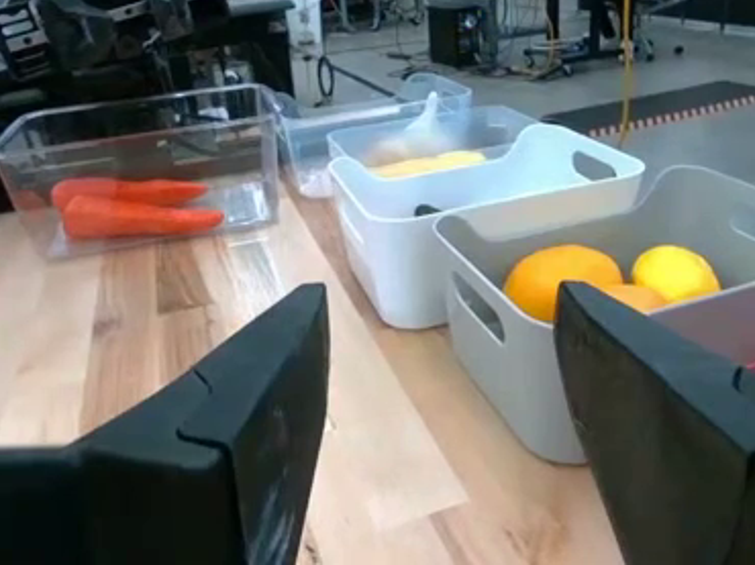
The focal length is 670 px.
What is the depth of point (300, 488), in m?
0.09
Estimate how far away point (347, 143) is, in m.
0.66
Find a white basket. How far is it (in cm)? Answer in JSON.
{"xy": [549, 160], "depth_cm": 53.7}
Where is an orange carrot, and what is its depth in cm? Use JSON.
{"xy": [96, 217], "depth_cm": 57.0}
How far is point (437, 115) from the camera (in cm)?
67.8
